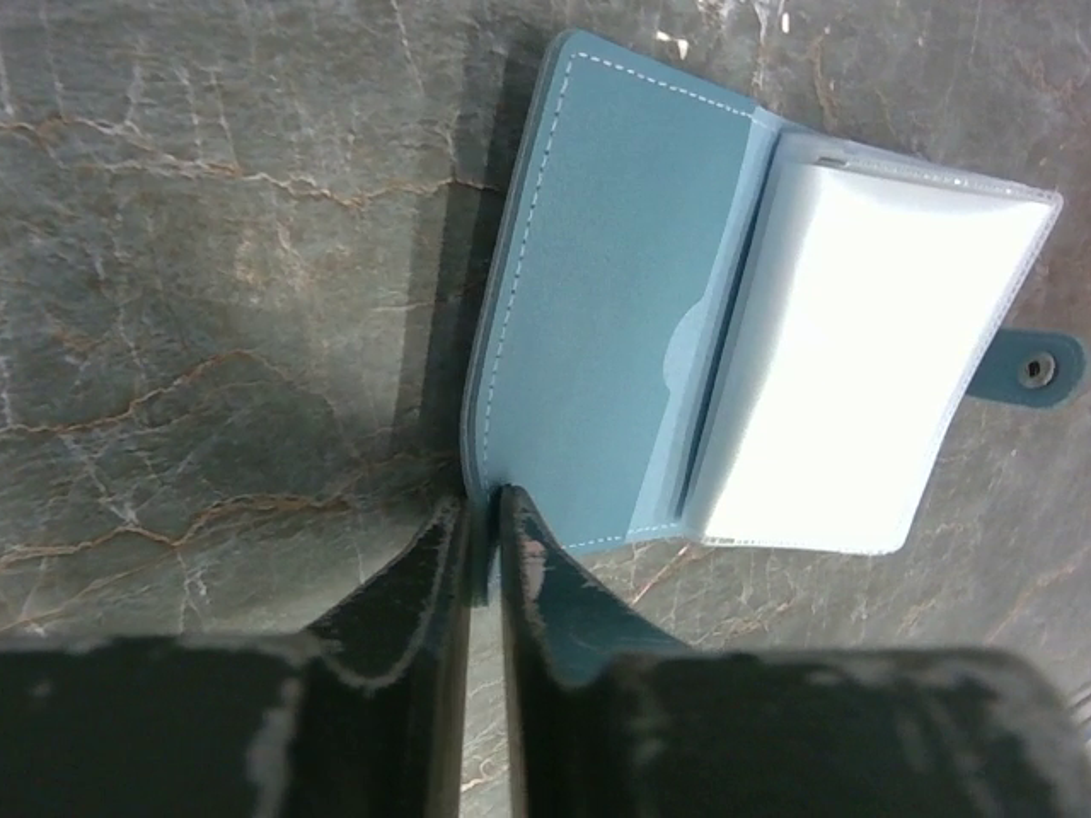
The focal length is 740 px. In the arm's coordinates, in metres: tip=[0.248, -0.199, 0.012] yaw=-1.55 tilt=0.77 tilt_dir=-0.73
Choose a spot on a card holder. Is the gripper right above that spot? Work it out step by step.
Card holder: pixel (759, 273)
Going straight down, the gripper lands at: (469, 494)
Error right in the image: about 0.069 m
Error up in the image: about 0.041 m
Image right, in the arm's axes = (cos(yaw), sin(yaw)) = (cos(-1.55), sin(-1.55)) = (0.021, -1.000)
Image up, in the arm's axes = (-sin(yaw), cos(yaw)) = (1.000, 0.021)
Move = error right * image right + error up * image up = 0.069 * (0.021, -1.000) + 0.041 * (1.000, 0.021) = (0.042, -0.068) m
Goal = tip + move = (0.248, -0.199) + (0.042, -0.068) = (0.290, -0.267) m
Length of the move = sqrt(0.042^2 + (-0.068)^2) = 0.080 m
Lined up (within 0.02 m)? 0.080 >= 0.02, so no
